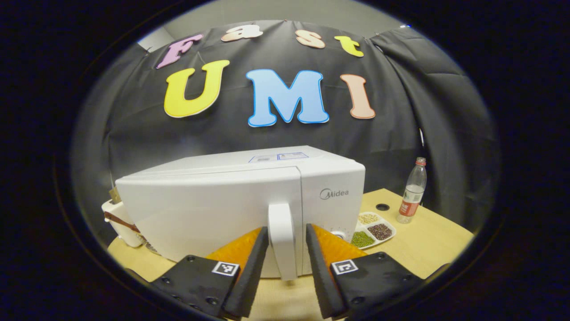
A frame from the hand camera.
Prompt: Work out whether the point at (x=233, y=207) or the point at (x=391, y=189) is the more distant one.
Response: the point at (x=391, y=189)

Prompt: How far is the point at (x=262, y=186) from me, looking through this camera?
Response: 13.8 centimeters

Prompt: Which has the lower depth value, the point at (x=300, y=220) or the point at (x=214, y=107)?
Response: the point at (x=300, y=220)

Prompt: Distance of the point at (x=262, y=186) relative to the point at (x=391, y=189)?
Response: 82.7 centimeters

